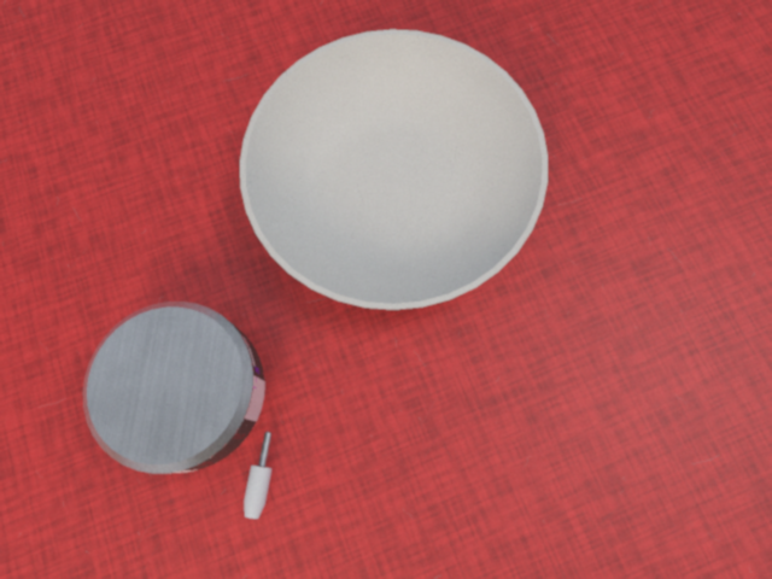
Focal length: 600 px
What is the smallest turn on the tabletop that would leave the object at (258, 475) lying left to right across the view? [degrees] approximately 81 deg
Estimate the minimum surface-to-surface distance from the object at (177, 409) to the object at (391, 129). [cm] approximately 3.9 cm
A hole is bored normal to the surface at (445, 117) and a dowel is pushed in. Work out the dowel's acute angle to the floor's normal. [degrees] approximately 31 deg
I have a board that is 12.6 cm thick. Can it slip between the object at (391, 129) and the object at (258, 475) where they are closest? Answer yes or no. no
